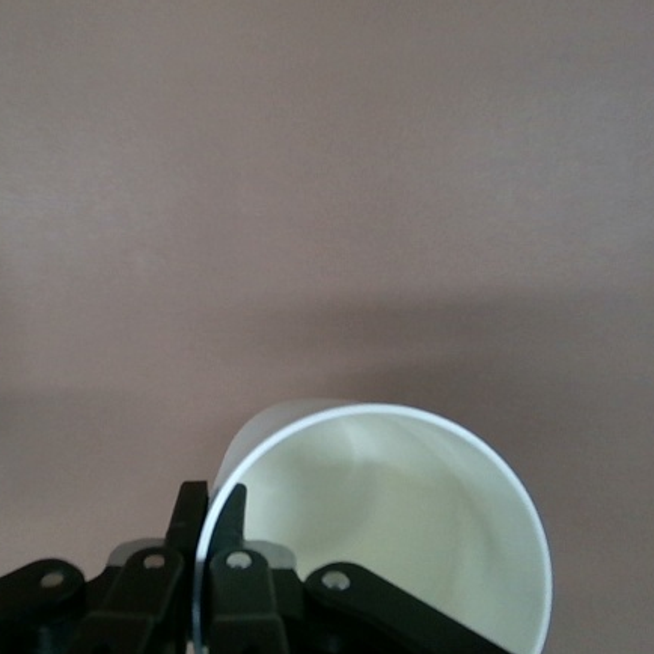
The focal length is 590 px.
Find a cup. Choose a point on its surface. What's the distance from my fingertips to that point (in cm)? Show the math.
Where the fingertips would meet: at (210, 537), depth: about 16.4 cm
Cup: at (391, 490), depth: about 19.6 cm
Ahead = object depth - fingertip depth = 19.6 - 16.4 = 3.2 cm
Right of the fingertips: about 5.9 cm
Down from the fingertips: about -0.4 cm
Straight-line distance = sqrt(ahead^2 + right^2 + down^2) = sqrt(3.2^2 + 5.9^2 + (-0.4)^2) = 6.7 cm
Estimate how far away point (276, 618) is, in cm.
9.4
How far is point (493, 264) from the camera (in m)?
0.35
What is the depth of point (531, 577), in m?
0.13
